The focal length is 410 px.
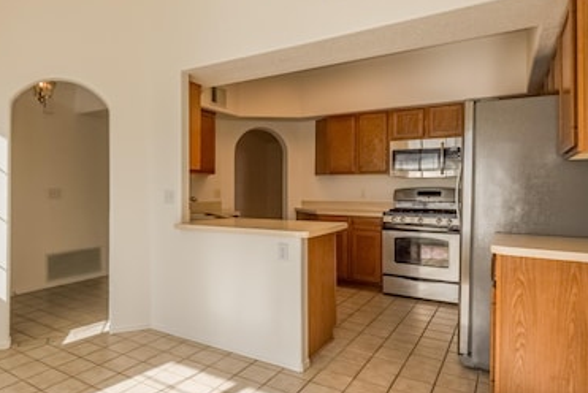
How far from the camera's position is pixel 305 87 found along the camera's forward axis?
6.01 metres

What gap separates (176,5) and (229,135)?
2.73 m

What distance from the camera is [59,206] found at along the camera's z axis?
4990mm

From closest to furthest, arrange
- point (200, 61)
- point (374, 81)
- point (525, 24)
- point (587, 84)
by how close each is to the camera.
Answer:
1. point (587, 84)
2. point (525, 24)
3. point (200, 61)
4. point (374, 81)

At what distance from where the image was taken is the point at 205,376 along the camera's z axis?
2.78 m

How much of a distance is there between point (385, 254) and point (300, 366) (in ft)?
8.27

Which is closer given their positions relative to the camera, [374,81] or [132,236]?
[132,236]

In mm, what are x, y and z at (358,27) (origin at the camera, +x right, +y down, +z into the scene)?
(378, -1064, 2682)

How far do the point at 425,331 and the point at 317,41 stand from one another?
107 inches

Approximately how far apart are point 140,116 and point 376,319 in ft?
9.82

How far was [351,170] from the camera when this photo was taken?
19.0ft

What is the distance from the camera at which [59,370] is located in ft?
8.89

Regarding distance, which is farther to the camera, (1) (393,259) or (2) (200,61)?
(1) (393,259)

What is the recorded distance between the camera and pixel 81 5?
3.25m

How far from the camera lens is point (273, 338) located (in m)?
3.05

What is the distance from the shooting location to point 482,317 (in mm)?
3157

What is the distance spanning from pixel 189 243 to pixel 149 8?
6.98ft

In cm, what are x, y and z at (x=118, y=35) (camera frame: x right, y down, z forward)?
(-157, -144, 341)

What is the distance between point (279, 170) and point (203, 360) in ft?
17.6

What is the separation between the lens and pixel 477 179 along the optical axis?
3.10 meters

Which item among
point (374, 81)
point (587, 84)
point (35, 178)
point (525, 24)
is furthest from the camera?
point (374, 81)

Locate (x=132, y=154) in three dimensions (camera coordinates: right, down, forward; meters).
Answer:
(-1.46, -0.38, 3.48)

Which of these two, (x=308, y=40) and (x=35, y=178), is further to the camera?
(x=35, y=178)
